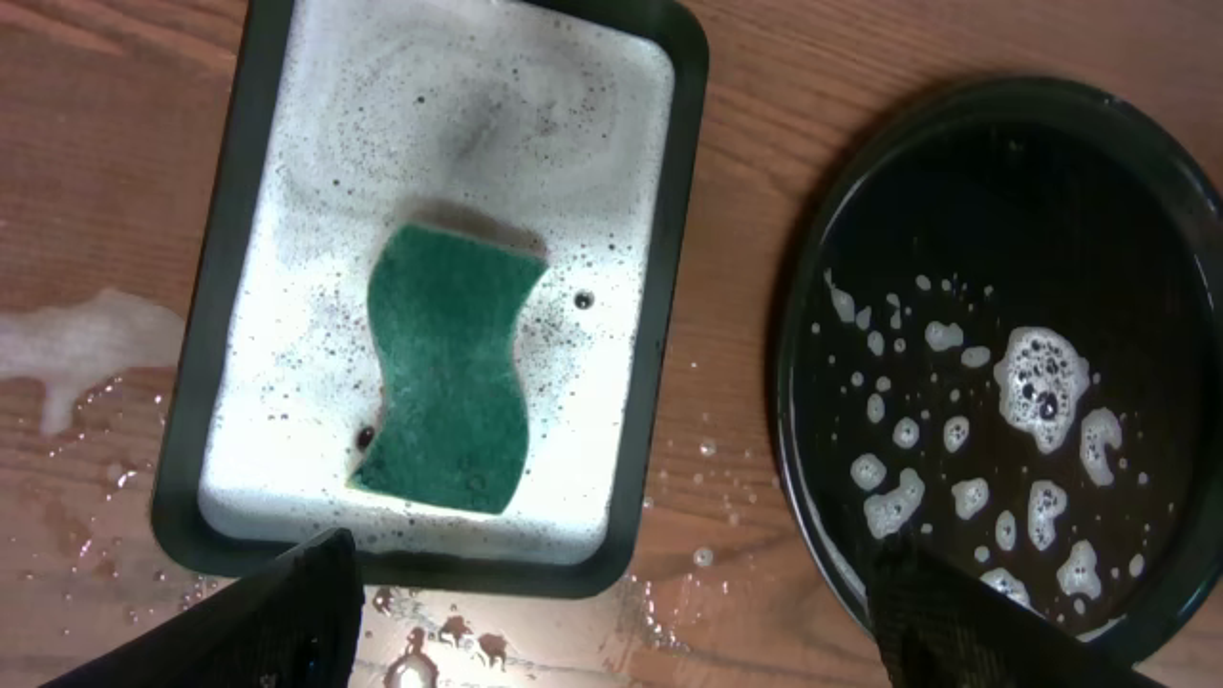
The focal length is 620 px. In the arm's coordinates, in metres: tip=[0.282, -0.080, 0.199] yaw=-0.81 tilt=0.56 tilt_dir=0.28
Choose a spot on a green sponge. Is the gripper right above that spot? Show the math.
Green sponge: at (450, 373)
Spot straight below the gripper: (496, 439)
Error right in the image ≈ -0.019 m
Error up in the image ≈ 0.028 m
Image right, in the arm's axes = (cos(yaw), sin(yaw)) = (cos(-0.81), sin(-0.81)) = (0.689, -0.724)
Image up, in the arm's axes = (-sin(yaw), cos(yaw)) = (0.724, 0.689)
Move = error right * image right + error up * image up = -0.019 * (0.689, -0.724) + 0.028 * (0.724, 0.689) = (0.007, 0.033) m
Goal = tip + move = (0.282, -0.080) + (0.007, 0.033) = (0.289, -0.047) m
Length of the move = sqrt(0.007^2 + 0.033^2) = 0.034 m
Lined up (within 0.02 m)? 0.034 >= 0.02, so no
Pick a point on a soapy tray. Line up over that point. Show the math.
Soapy tray: at (251, 287)
Spot straight below the gripper: (496, 439)
Error right in the image ≈ -0.100 m
Error up in the image ≈ 0.062 m
Image right, in the arm's axes = (cos(yaw), sin(yaw)) = (cos(-0.81), sin(-0.81)) = (0.689, -0.724)
Image up, in the arm's axes = (-sin(yaw), cos(yaw)) = (0.724, 0.689)
Move = error right * image right + error up * image up = -0.100 * (0.689, -0.724) + 0.062 * (0.724, 0.689) = (-0.024, 0.115) m
Goal = tip + move = (0.282, -0.080) + (-0.024, 0.115) = (0.258, 0.035) m
Length of the move = sqrt((-0.024)^2 + 0.115^2) = 0.117 m
Already lined up (within 0.02 m)? 0.117 >= 0.02, so no
